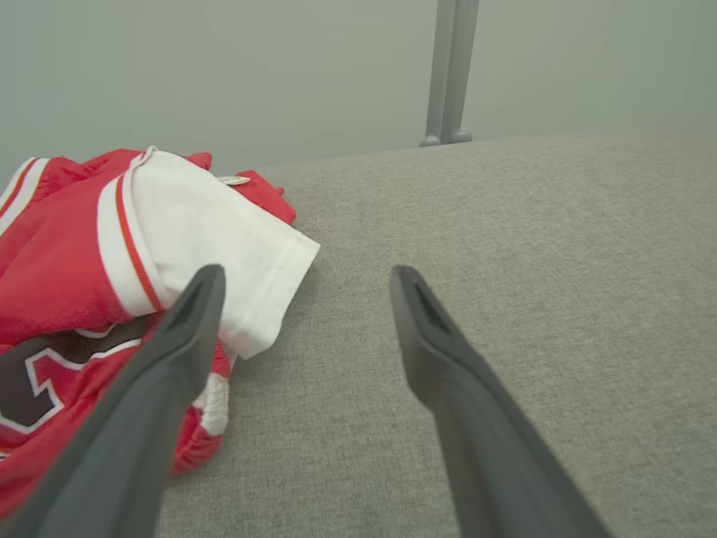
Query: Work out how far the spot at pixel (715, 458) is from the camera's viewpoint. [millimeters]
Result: 180
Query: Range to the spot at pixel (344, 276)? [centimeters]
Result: 25.4
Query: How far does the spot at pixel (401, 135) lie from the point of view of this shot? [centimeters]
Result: 72.6
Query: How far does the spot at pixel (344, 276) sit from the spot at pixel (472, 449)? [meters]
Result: 0.187
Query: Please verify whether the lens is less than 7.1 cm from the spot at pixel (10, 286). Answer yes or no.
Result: No.
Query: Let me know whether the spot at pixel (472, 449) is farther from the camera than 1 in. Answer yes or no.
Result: Yes.
